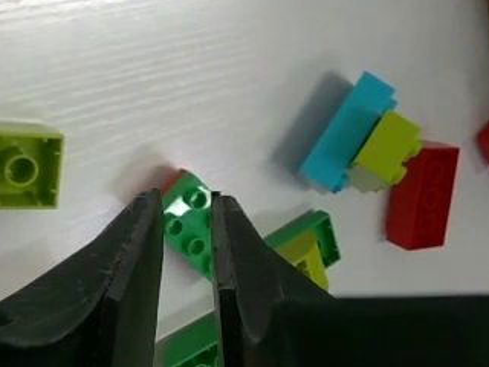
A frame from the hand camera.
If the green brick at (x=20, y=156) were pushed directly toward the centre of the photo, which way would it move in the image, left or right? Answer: right
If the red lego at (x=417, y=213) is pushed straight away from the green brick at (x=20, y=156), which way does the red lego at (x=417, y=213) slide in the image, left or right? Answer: right
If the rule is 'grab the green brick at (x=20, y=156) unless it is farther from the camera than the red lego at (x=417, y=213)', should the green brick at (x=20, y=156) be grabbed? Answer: yes
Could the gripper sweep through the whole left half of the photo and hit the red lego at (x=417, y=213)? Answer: no
